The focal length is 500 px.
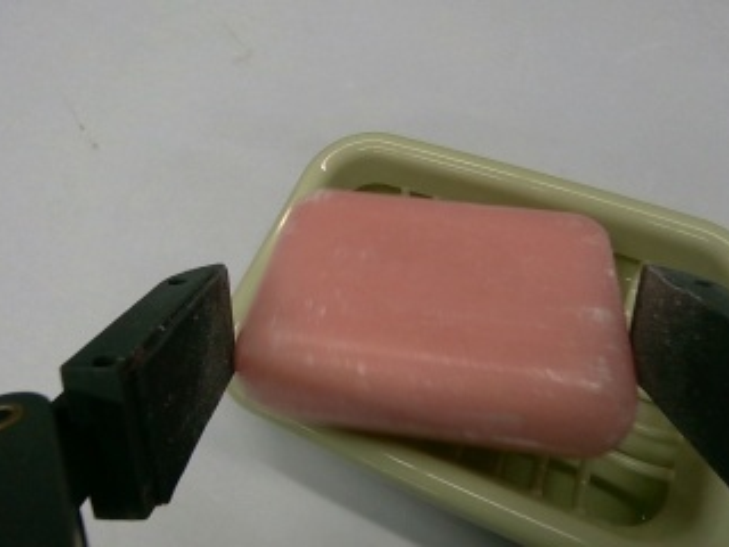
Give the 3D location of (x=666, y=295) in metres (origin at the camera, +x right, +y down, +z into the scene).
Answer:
(0.052, 0.004, 0.082)

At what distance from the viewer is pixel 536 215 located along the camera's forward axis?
0.10 metres

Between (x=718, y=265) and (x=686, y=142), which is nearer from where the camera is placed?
(x=718, y=265)

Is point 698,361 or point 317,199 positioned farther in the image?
point 317,199

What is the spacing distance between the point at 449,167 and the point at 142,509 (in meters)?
0.11

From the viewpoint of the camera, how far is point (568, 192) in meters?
0.13

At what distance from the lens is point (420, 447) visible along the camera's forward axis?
109 mm

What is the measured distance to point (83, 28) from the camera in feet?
0.78

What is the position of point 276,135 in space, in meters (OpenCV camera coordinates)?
(-0.033, -0.053, 0.193)

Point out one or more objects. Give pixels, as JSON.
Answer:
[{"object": "pink soap", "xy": [443, 320]}]

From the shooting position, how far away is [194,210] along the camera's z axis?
0.18m

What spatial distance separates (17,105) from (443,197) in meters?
0.20

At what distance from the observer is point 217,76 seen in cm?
21.1

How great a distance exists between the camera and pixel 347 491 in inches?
5.37

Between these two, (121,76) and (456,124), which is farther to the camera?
(121,76)

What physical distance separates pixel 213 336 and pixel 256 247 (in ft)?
0.29

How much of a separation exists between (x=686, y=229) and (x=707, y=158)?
6.0cm

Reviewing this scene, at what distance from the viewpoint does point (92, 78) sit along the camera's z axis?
22.3cm
